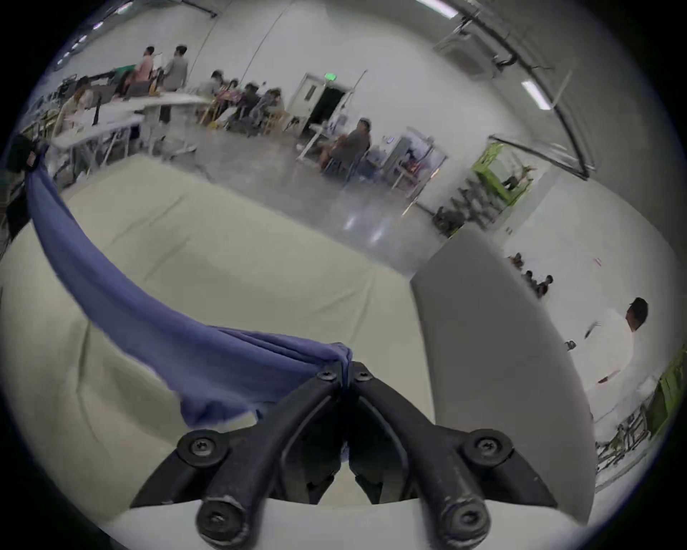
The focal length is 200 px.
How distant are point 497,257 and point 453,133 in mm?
6786

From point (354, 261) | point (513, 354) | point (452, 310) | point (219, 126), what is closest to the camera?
point (513, 354)

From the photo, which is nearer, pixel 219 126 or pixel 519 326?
pixel 519 326

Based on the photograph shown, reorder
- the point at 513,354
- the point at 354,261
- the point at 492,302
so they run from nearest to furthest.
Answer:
the point at 513,354, the point at 492,302, the point at 354,261

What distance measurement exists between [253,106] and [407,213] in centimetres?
421.0

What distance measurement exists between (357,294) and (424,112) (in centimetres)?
671.7

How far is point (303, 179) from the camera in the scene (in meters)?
2.851

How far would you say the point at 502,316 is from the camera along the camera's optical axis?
537mm

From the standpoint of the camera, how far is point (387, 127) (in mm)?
5052

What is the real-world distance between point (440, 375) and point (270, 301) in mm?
675

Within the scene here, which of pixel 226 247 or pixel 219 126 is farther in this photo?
pixel 219 126

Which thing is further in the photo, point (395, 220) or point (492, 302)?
point (395, 220)

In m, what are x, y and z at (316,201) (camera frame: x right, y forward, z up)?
(-0.352, 2.534, 0.969)

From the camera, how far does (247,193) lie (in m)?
1.861

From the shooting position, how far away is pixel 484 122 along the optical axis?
14.244 ft

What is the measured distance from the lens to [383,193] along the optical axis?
4881mm

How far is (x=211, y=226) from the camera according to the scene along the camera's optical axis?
2.191ft

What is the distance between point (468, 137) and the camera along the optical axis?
482.6 centimetres

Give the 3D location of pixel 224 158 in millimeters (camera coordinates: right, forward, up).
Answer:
(-1614, 2165, 1580)

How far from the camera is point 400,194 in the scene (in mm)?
6186

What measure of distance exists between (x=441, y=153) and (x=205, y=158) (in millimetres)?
6489

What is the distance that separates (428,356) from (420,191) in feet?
22.325

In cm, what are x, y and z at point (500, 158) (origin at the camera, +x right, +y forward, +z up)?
(473.9, 423.8, 352.9)
